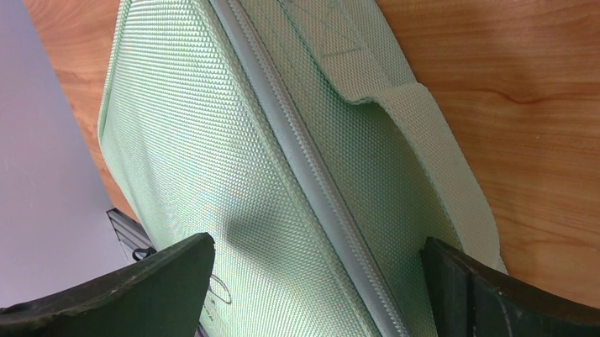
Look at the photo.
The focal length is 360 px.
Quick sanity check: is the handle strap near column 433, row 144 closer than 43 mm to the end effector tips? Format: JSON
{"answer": false}
